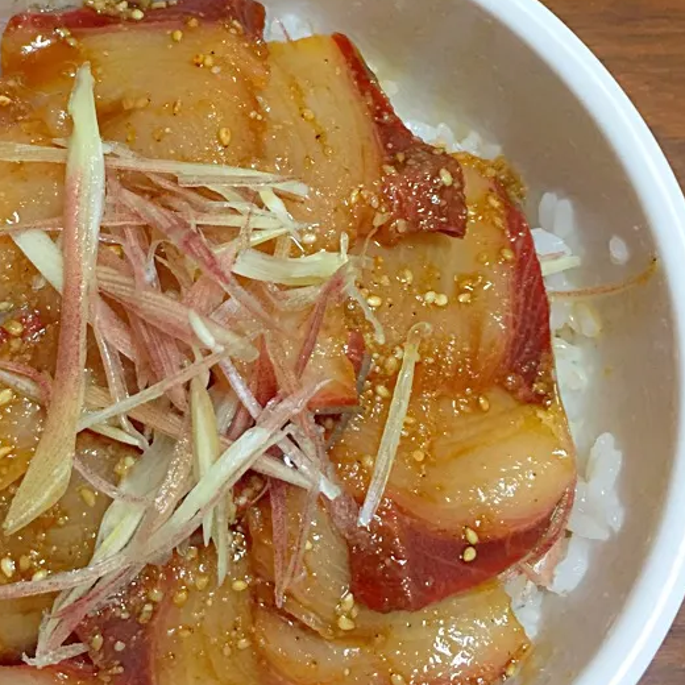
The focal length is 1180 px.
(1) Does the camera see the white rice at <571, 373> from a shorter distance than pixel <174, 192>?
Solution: No
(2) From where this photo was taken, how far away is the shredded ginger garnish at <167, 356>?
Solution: 17.6 cm
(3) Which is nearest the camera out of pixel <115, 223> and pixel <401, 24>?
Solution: Pixel <115, 223>
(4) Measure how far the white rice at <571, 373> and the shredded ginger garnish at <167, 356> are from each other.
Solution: 8.0 cm
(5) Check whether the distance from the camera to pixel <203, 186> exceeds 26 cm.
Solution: No
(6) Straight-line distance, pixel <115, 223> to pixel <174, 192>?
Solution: 1.0 cm
